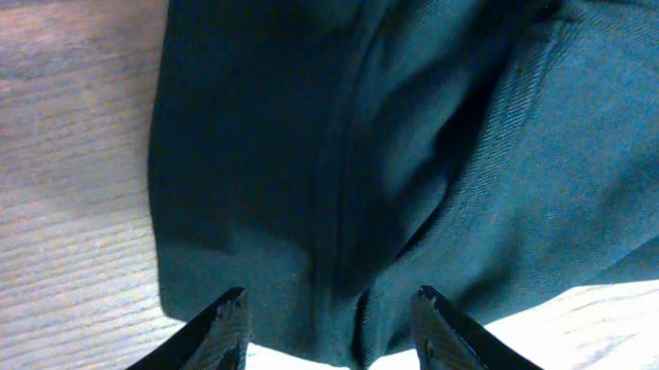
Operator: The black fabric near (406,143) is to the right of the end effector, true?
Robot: Yes.
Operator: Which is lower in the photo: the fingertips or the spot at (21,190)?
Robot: In the photo, the fingertips appear lower than the spot at (21,190).
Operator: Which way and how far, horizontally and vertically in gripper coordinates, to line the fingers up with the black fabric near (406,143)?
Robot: You'd move 0.028 m to the right and 0.032 m up.
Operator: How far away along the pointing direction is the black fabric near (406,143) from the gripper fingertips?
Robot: 0.047 m ahead.
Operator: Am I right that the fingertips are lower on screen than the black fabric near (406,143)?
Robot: Yes.
